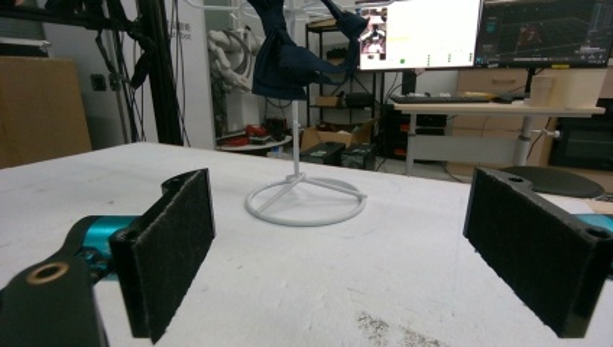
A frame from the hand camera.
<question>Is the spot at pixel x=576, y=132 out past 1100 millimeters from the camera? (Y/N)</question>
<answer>Y</answer>
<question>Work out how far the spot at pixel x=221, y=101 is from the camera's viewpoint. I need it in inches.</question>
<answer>124.4</answer>
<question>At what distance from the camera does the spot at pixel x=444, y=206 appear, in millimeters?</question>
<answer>342</answer>
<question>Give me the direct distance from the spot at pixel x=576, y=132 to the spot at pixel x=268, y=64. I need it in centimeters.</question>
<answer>251.8</answer>
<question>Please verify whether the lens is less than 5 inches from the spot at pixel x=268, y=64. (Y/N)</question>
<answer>N</answer>
